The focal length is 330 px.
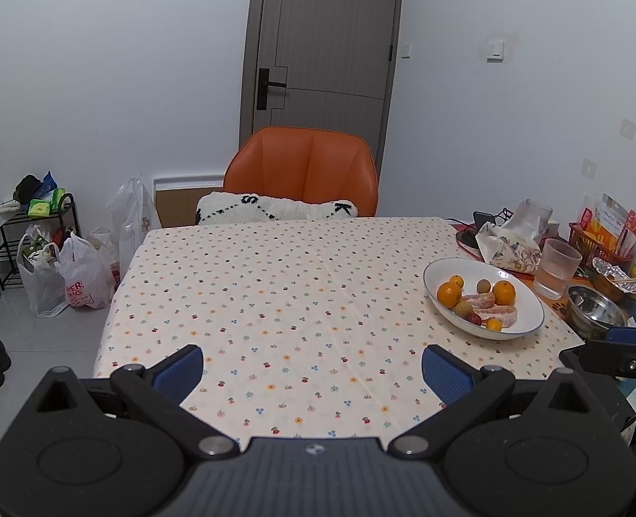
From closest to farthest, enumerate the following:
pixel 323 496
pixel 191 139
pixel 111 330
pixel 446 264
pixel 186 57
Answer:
1. pixel 323 496
2. pixel 111 330
3. pixel 446 264
4. pixel 186 57
5. pixel 191 139

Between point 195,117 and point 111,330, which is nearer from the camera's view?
point 111,330

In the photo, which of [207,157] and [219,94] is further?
[207,157]

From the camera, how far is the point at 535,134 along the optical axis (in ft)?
3.146

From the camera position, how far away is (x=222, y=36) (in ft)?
4.688

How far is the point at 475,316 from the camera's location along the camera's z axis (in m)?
0.427

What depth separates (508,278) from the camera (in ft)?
1.699

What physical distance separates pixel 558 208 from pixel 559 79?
46.0 cm

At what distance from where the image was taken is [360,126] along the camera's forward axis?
1914 millimetres

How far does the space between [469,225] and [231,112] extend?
1.401 m

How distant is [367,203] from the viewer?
94.8cm

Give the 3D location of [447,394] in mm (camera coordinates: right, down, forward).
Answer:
(48, 49, 108)

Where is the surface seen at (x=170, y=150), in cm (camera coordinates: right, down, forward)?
(-81.0, -60.1, 164.0)

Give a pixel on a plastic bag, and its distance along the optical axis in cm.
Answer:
(83, 279), 129.2 cm

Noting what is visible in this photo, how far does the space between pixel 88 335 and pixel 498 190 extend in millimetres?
1931

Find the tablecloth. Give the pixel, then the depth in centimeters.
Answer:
(282,283), 50.4 centimeters

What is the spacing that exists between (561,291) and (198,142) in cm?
176.6

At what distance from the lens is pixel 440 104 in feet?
4.739

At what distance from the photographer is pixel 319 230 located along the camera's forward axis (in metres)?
0.691

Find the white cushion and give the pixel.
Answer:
[276, 208]
